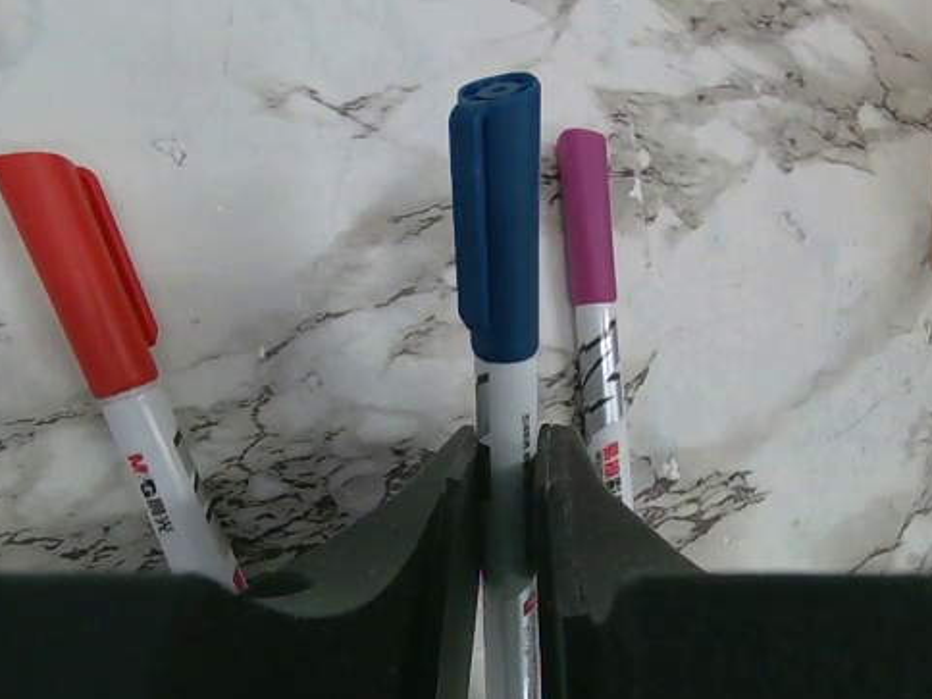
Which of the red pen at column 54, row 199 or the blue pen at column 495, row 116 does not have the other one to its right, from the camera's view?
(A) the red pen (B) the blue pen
B
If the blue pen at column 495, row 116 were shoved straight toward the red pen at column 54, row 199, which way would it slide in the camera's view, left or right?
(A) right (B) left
B
